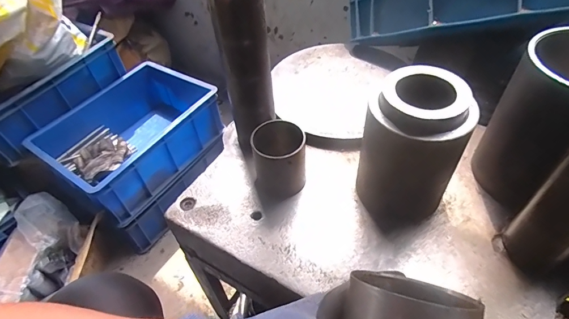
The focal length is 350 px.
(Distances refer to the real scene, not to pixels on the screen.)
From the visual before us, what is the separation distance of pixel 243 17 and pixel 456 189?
1.174 ft

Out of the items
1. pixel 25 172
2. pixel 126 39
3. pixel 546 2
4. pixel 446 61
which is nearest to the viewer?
pixel 546 2

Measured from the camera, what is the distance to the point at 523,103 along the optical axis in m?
0.408

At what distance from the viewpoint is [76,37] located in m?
0.956

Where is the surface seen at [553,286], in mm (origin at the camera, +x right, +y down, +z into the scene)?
(298, 141, 389)

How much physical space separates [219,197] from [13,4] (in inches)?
25.44

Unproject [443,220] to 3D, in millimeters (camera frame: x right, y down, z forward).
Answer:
(205, 78, 453)

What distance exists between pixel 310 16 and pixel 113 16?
61.5 cm

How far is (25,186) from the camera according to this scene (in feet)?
3.170

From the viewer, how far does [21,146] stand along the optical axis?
33.23 inches

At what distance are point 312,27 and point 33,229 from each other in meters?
0.925

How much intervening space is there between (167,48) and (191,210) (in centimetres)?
103.1

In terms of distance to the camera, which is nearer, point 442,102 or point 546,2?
point 442,102

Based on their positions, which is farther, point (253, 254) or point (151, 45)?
point (151, 45)

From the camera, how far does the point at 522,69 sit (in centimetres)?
39.7

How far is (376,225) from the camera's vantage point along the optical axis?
45.3 cm

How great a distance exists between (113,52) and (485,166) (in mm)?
935

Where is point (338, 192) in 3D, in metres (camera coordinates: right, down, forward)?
(0.080, 0.049, 0.526)

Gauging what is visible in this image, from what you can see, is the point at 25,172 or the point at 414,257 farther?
the point at 25,172

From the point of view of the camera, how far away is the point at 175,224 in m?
0.480

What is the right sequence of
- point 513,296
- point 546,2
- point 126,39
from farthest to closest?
point 126,39 > point 546,2 > point 513,296

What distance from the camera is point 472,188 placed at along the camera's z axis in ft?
1.588

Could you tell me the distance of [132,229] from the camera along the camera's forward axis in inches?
33.85
